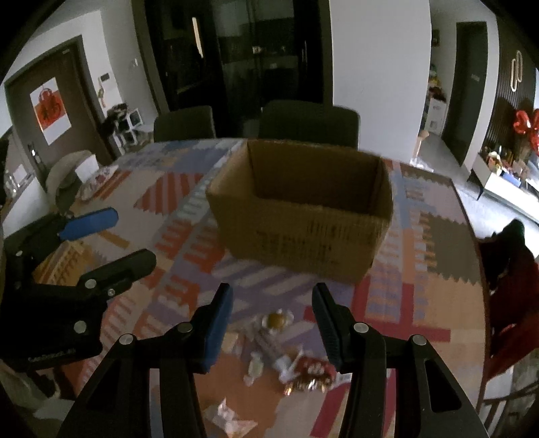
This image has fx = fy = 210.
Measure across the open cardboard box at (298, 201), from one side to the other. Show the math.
True size ≈ 20.3 cm
Edges: (284, 267), (312, 144)
Size in pixels = √((312 − 284)² + (267 − 144)²) = 126 px
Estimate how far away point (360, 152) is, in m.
0.283
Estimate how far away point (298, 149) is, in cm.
31.7
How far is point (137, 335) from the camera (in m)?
0.277
